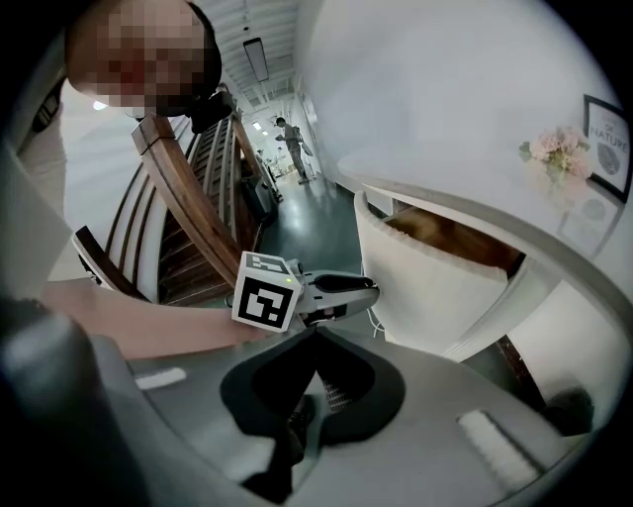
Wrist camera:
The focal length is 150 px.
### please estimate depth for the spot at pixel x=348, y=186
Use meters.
2.053

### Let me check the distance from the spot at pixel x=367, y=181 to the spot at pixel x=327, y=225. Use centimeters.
156.7

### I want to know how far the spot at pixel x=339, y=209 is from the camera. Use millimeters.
1892

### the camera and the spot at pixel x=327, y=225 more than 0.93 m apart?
yep

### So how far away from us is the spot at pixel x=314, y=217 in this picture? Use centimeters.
193.9

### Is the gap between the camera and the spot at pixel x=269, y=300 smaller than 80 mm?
nope

